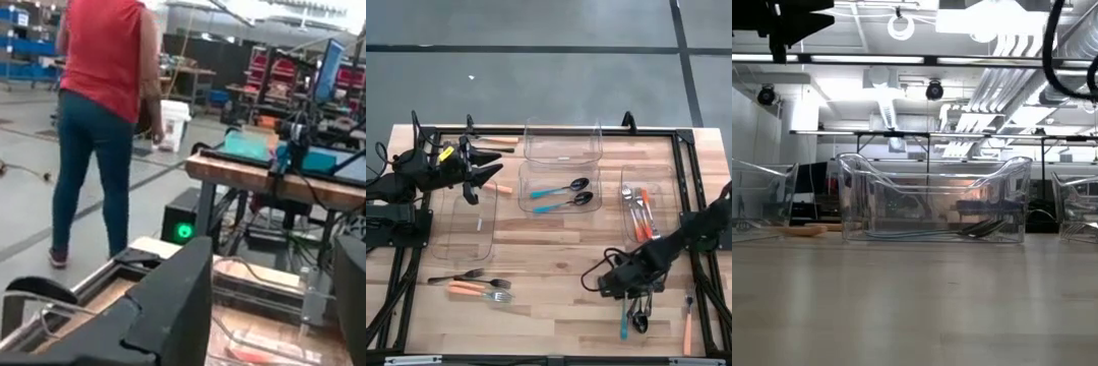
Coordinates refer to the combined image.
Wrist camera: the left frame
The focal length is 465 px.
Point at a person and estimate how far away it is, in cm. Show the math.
Position in the image: (103, 88)
Edge pixels: (59, 95), (157, 100)
Apparent size = sqrt((157 - 59)^2 + (100 - 95)^2) = 98 px
Real size ≈ 47.3 cm
Depth = focal length * real size / apparent size = 465 * 47.3 / 98 = 224.4 cm
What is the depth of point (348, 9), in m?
5.20
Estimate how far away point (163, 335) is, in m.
0.06
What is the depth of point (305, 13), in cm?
528.5
